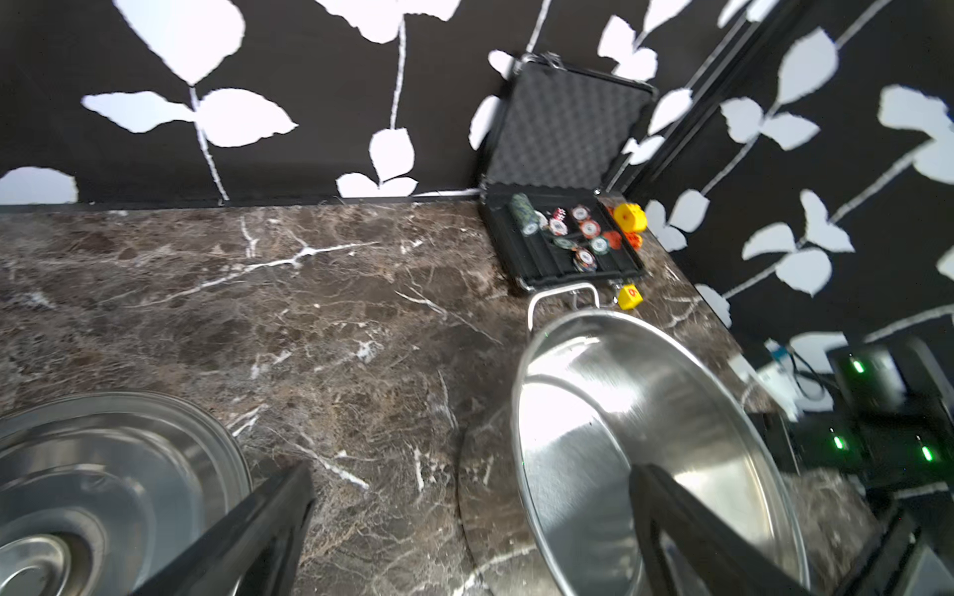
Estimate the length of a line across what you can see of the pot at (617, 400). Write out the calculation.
Real size ≈ 28.4 cm
Edges: (463, 446), (755, 431)
Size in the image = √((755 - 463)² + (446 - 431)²) = 292 px
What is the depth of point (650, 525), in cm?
8.9
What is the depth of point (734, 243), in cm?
71.7
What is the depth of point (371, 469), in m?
0.346
